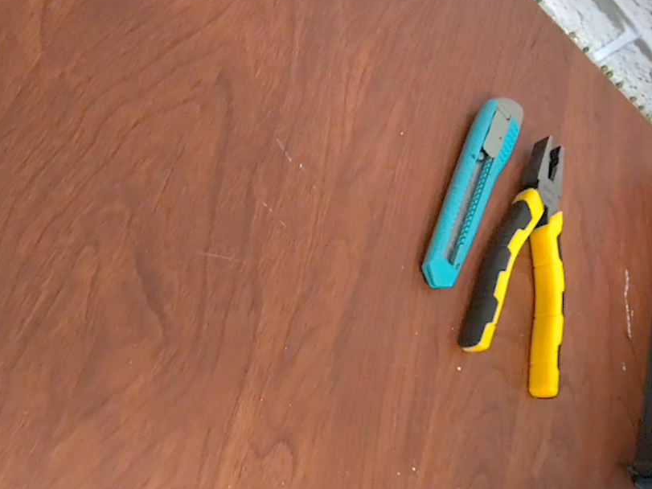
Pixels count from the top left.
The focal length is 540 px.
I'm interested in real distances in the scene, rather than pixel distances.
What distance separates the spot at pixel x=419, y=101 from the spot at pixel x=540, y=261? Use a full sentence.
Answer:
The 3D distance between the spot at pixel x=419, y=101 and the spot at pixel x=540, y=261 comes to 131 millimeters.
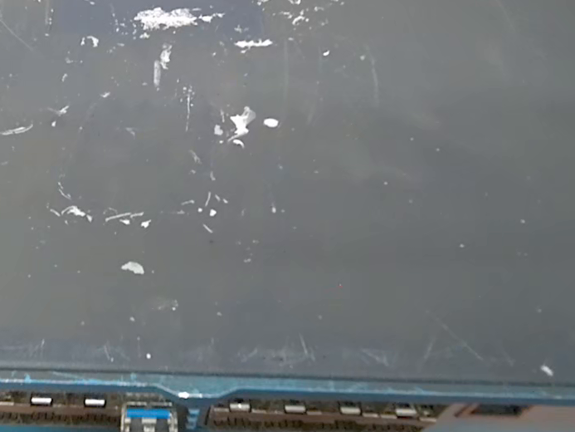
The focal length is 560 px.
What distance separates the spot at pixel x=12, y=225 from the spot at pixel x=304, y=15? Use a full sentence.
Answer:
The 3D distance between the spot at pixel x=12, y=225 and the spot at pixel x=304, y=15 comes to 140 millimeters.
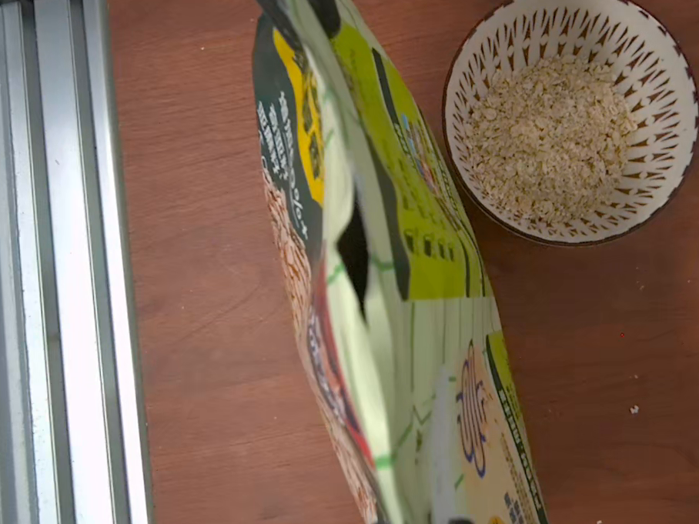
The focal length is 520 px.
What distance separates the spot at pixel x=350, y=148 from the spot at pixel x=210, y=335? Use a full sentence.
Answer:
The 3D distance between the spot at pixel x=350, y=148 and the spot at pixel x=210, y=335 comes to 236 millimeters.
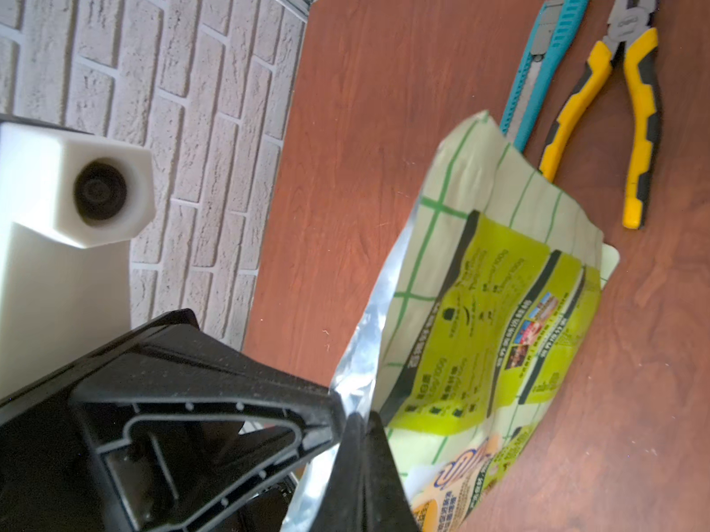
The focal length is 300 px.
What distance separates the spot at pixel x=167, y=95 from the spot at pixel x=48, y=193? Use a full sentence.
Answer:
The 3D distance between the spot at pixel x=167, y=95 and the spot at pixel x=48, y=193 comes to 529 millimeters.
